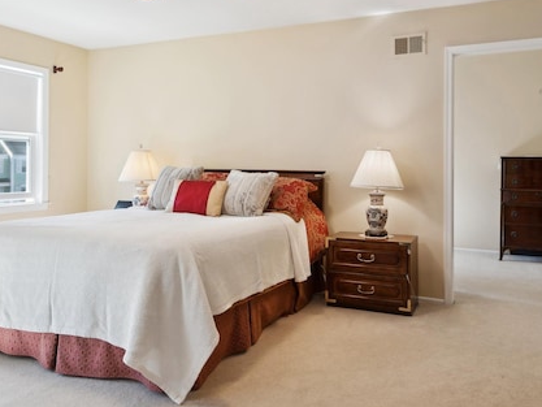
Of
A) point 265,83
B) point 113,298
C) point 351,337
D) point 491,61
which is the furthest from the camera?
point 491,61

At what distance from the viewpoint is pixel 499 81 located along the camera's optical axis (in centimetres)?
587

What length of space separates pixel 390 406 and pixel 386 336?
0.94 m

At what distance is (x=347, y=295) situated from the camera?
374 centimetres

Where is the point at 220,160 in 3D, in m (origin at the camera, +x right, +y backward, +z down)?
(-0.52, -4.80, -0.45)

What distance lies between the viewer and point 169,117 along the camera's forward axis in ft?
16.7

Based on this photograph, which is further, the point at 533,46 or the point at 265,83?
the point at 265,83

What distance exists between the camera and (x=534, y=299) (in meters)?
3.91

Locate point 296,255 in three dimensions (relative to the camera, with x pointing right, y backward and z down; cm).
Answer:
(21, -356, 40)

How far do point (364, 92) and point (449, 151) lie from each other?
3.02 feet

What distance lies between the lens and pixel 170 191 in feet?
13.4

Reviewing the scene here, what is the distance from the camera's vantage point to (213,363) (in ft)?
8.59

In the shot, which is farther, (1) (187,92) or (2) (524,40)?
(1) (187,92)

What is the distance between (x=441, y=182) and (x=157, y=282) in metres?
2.56

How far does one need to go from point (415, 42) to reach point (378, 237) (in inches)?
67.9

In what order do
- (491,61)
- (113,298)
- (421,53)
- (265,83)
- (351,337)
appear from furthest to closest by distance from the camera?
(491,61), (265,83), (421,53), (351,337), (113,298)

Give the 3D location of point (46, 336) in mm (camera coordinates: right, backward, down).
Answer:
(-1235, -2680, 726)

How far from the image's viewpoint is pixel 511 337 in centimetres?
306

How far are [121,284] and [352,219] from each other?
2343 mm

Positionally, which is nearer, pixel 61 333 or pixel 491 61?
pixel 61 333

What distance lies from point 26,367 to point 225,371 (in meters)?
1.13

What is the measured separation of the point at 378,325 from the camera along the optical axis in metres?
3.35

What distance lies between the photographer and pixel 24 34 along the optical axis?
4.88m
